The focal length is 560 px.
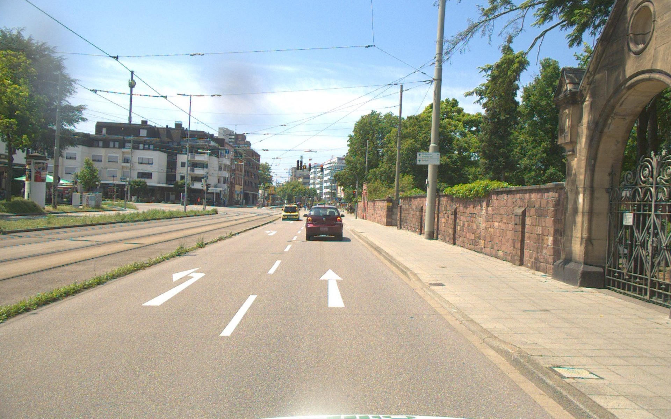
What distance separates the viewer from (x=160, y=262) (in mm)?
14305

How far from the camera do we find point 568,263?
11.3m

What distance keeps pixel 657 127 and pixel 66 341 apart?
38.4ft

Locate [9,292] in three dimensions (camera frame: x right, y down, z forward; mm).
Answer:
(-5240, 1308, 8917)

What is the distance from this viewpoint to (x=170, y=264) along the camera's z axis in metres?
14.0

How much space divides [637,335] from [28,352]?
6.79m

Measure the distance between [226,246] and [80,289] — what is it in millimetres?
10152

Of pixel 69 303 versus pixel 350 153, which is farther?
pixel 350 153

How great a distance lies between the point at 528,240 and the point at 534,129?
44455mm

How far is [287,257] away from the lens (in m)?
16.0

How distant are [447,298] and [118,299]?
531 cm

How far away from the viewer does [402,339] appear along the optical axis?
21.6 feet

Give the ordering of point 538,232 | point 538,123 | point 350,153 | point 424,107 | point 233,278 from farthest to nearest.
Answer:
point 350,153 > point 424,107 > point 538,123 > point 538,232 > point 233,278

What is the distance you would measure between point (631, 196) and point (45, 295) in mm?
9817

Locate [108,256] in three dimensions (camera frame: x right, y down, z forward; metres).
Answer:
(-6.18, 1.26, 14.99)

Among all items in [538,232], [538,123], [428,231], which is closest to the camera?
[538,232]

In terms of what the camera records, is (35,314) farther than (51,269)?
No

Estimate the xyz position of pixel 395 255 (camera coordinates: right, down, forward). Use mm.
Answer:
(1536, 1331, 16058)

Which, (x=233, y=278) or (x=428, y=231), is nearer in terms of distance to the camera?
(x=233, y=278)

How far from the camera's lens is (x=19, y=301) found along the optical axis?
822 cm

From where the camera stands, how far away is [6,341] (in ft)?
20.4

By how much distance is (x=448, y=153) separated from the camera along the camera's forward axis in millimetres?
62708

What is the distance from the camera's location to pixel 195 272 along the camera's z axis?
12.4 m
